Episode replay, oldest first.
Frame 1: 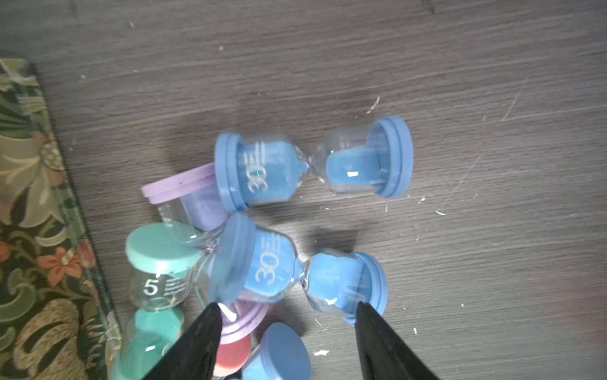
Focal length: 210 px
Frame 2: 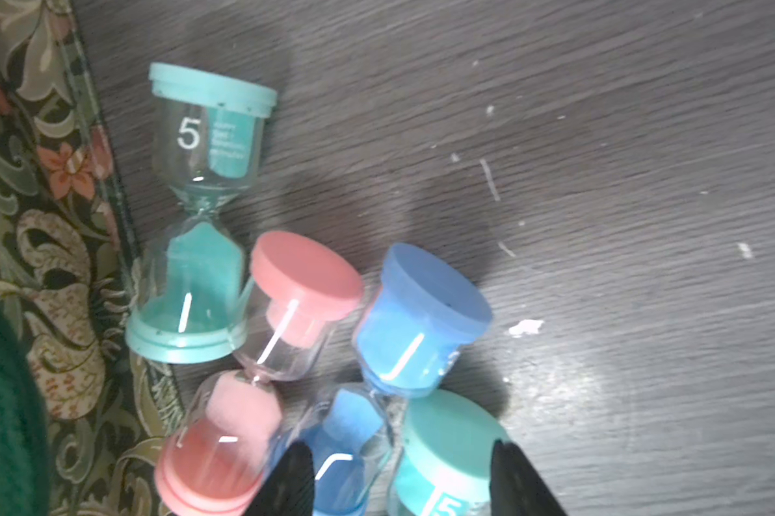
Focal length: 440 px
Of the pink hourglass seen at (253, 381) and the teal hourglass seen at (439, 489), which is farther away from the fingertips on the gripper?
pink hourglass
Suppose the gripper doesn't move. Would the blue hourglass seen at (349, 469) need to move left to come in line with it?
No
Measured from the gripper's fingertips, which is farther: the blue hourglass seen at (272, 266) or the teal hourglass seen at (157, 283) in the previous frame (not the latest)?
teal hourglass
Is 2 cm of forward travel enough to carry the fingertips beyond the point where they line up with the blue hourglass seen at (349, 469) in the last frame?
No
